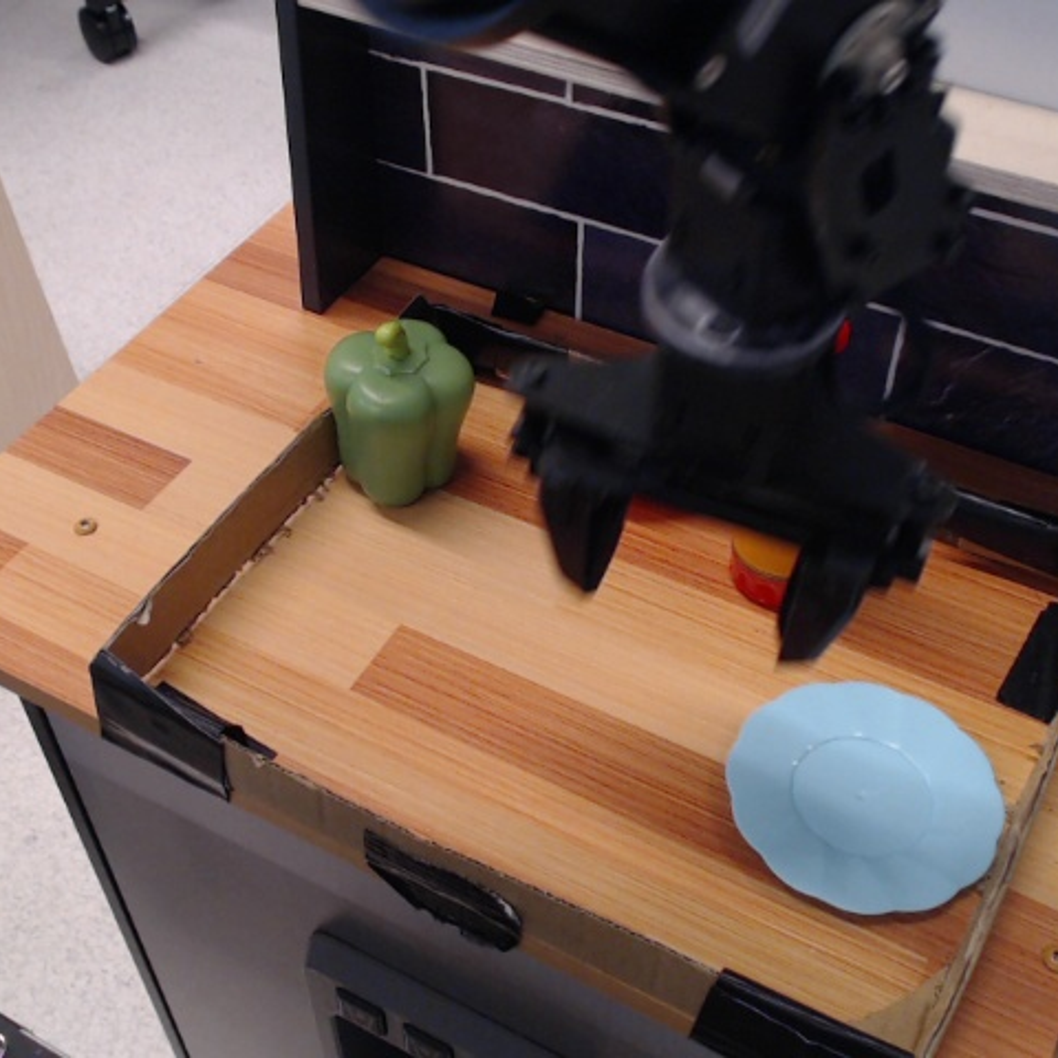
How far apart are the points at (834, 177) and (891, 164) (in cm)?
1.4
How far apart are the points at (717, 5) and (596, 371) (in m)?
0.14
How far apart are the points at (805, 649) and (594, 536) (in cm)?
5.9
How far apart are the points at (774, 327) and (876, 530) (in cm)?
6.7
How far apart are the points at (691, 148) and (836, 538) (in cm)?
10.3
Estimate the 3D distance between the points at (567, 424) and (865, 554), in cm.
7.4
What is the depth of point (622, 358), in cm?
31.3
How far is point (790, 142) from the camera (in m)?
0.21
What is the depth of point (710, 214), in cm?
24.0
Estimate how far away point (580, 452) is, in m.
0.32
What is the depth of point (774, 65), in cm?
18.9
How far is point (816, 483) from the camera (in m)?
0.29
